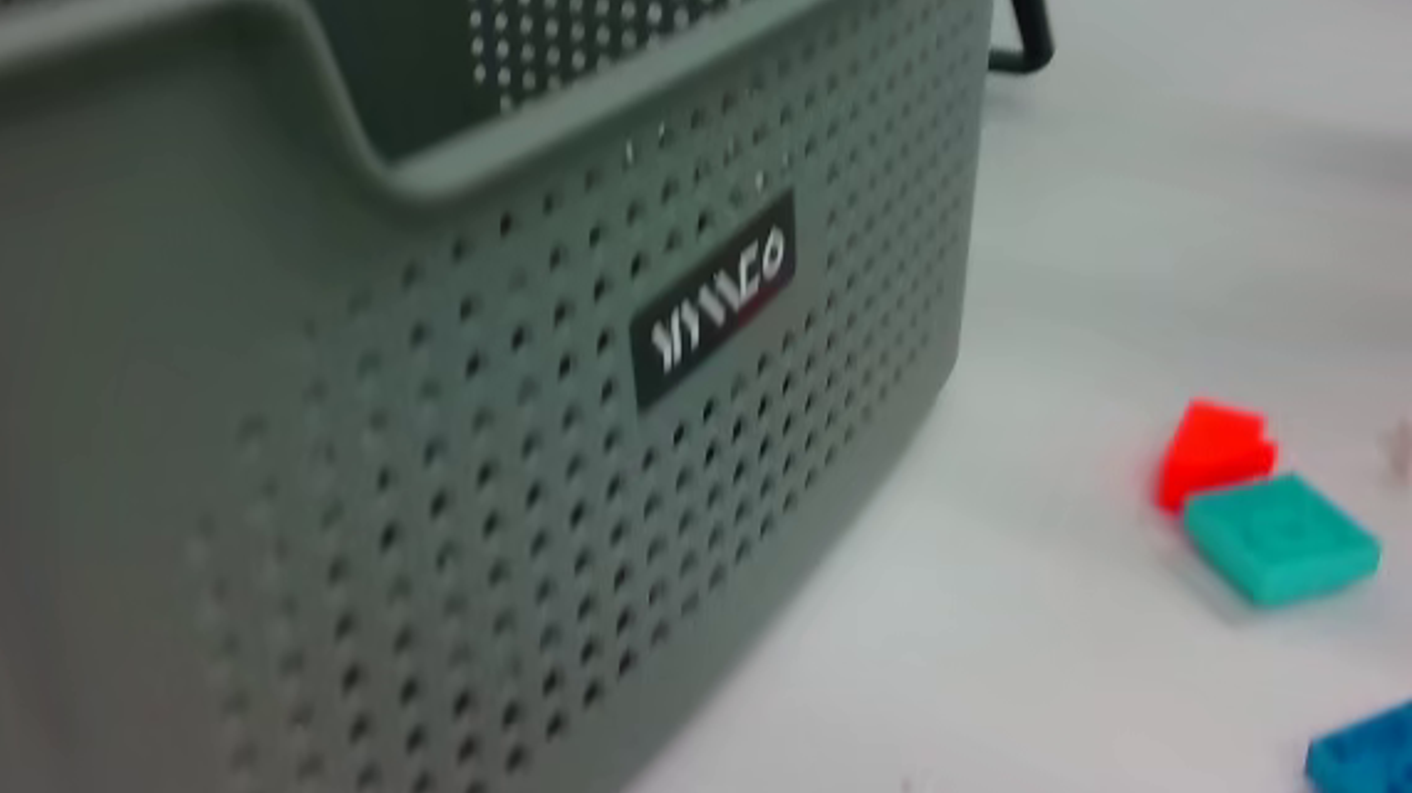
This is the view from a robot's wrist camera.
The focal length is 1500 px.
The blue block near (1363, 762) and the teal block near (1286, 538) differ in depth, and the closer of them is the blue block.
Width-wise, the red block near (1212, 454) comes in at 0.9 in.
